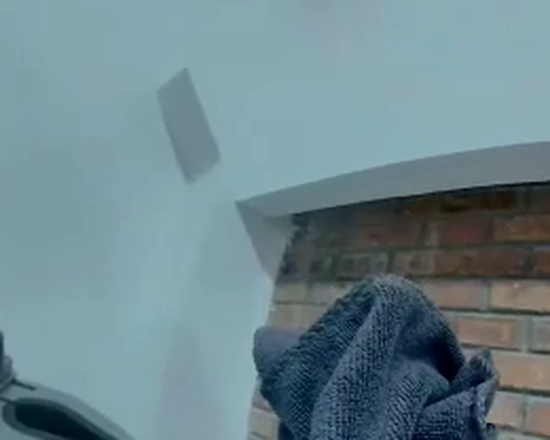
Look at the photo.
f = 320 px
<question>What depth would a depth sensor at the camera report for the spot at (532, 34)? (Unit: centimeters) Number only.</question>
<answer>38.3</answer>
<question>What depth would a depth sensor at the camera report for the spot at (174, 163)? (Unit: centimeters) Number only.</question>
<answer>76.5</answer>
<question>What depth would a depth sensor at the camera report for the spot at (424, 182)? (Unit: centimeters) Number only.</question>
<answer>48.8</answer>
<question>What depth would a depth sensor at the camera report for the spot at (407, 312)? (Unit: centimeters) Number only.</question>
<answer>9.6</answer>
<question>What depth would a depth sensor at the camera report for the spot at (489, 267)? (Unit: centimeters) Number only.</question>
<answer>42.6</answer>
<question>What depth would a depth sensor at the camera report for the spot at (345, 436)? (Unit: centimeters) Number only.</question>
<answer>7.4</answer>
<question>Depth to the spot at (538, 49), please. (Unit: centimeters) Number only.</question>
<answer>36.5</answer>
